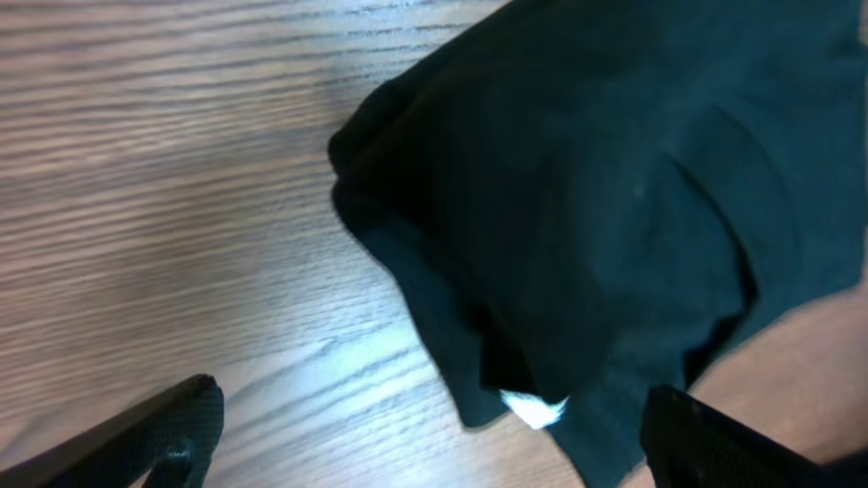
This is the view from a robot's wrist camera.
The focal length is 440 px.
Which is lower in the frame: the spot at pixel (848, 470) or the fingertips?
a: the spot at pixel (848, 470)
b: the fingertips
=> a: the spot at pixel (848, 470)
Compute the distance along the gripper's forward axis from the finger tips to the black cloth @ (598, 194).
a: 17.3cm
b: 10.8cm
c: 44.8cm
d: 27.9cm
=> b: 10.8cm
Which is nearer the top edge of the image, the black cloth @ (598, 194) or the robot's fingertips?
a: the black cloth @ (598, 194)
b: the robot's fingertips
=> a: the black cloth @ (598, 194)
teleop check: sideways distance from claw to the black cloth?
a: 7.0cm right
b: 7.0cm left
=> a: 7.0cm right
